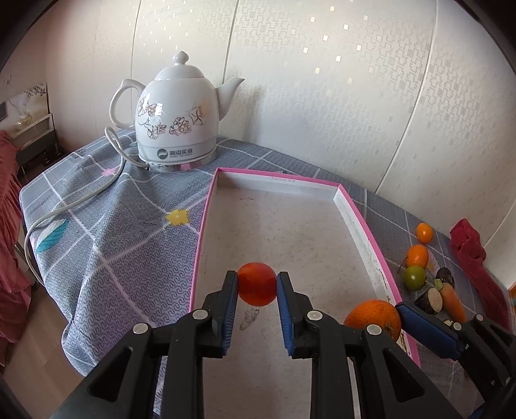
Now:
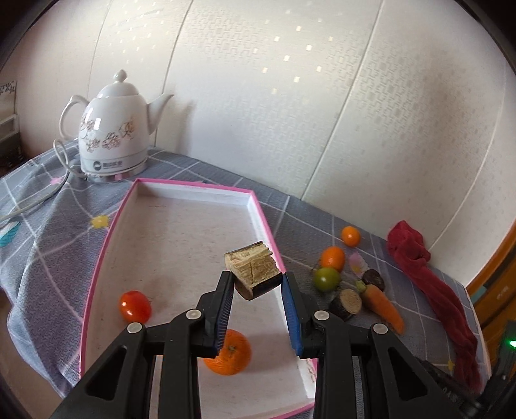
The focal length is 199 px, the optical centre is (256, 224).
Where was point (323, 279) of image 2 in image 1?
[413, 277]
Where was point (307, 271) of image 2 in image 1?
[396, 269]
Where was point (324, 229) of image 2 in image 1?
[401, 225]
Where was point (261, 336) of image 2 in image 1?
hidden
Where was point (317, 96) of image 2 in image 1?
[391, 89]
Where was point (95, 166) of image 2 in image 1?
[160, 154]
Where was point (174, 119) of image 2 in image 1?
[240, 106]
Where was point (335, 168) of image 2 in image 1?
[408, 163]
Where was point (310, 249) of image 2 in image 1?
[394, 246]
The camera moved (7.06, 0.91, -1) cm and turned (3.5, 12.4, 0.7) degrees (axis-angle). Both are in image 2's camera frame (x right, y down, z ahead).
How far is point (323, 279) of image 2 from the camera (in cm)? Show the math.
Same point in image 1: (413, 277)
Lens distortion: too large to triangulate
Estimated depth ≈ 22.4 cm
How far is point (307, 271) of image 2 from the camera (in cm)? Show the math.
Same point in image 1: (396, 269)
Lens distortion: too large to triangulate
Estimated depth ≈ 25.8 cm
